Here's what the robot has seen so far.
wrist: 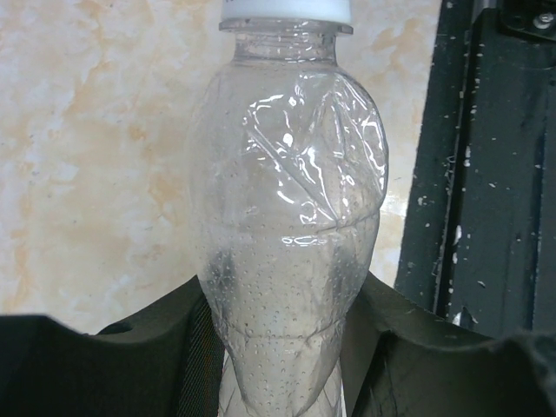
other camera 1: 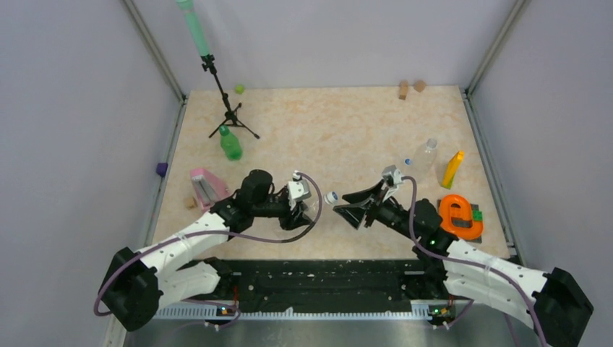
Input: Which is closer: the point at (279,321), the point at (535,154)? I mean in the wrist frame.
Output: the point at (279,321)
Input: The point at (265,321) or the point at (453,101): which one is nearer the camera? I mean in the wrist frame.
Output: the point at (265,321)
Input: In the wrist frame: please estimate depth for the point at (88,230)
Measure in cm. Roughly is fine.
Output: approx. 26 cm
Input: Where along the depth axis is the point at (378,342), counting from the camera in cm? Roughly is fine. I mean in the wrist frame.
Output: approx. 8 cm
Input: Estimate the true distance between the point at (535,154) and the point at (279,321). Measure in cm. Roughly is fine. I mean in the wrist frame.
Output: approx. 30 cm
